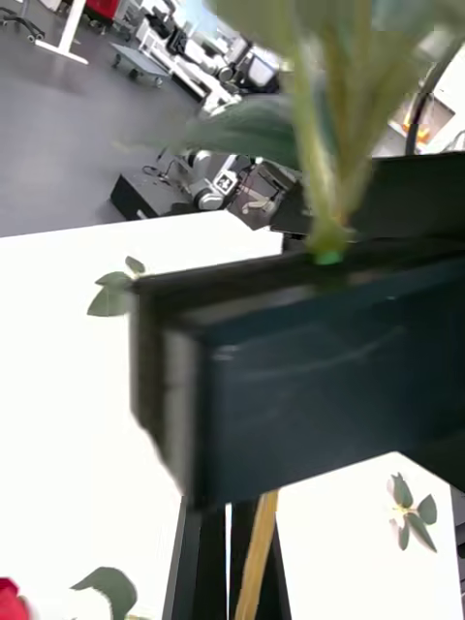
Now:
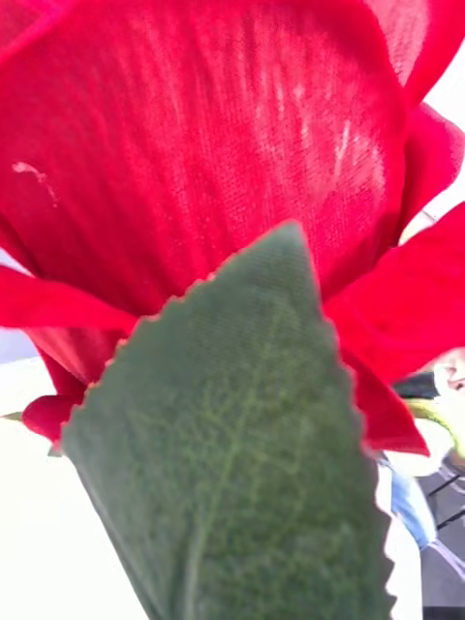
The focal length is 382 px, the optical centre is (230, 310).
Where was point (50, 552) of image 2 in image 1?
[116, 389]
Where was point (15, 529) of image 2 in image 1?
[80, 369]
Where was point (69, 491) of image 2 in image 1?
[123, 343]
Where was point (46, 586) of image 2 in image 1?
[118, 414]
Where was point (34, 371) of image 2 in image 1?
[67, 241]
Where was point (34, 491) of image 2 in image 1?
[90, 340]
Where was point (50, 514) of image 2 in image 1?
[110, 360]
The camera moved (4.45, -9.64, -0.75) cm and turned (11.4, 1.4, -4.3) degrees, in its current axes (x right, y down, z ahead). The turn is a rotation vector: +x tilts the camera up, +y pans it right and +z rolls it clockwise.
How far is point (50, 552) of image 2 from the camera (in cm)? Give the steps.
In image 1: (116, 389)
Lens distortion: too large to triangulate
Estimated depth ≈ 38.7 cm
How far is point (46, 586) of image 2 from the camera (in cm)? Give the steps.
In image 1: (118, 414)
Lens distortion: too large to triangulate
Estimated depth ≈ 36.3 cm
